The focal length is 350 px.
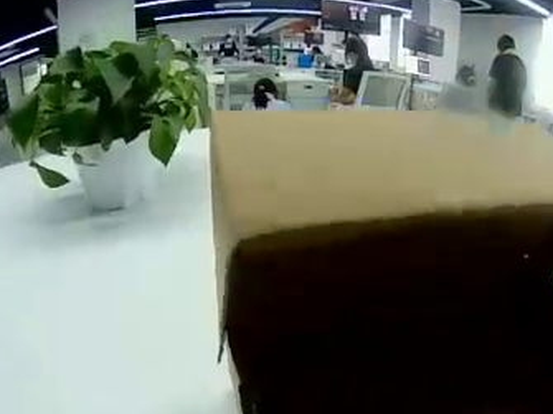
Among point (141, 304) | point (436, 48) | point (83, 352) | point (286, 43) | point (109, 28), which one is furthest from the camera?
point (286, 43)

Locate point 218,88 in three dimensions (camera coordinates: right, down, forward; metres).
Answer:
(-0.527, -1.139, 3.130)

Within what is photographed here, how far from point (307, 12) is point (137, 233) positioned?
21.863 ft

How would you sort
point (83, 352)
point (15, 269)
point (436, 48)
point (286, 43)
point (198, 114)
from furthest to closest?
point (286, 43)
point (436, 48)
point (198, 114)
point (15, 269)
point (83, 352)

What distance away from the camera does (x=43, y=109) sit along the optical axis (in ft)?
1.369

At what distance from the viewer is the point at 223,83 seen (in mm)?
2988

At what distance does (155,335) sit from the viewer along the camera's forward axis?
0.307 meters

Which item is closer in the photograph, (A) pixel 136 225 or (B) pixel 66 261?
(B) pixel 66 261

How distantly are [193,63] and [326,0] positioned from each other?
2.861 metres

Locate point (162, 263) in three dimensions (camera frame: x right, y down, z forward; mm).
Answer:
(-144, 68, 420)

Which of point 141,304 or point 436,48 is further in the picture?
point 436,48

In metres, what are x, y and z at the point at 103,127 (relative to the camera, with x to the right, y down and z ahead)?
(-0.249, -0.126, 0.458)

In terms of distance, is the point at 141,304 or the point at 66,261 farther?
the point at 66,261

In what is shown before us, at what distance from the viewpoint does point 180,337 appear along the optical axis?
306 millimetres

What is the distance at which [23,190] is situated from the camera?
71.7 cm

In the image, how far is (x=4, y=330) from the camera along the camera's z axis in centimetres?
29.7

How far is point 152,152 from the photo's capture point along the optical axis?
477mm

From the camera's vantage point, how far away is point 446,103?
9.413 ft

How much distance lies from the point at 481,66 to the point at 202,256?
6.042 metres

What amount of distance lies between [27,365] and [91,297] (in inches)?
4.56

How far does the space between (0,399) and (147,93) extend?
45.6 cm

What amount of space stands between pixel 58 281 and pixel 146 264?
125mm

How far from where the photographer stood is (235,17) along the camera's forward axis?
5893 millimetres
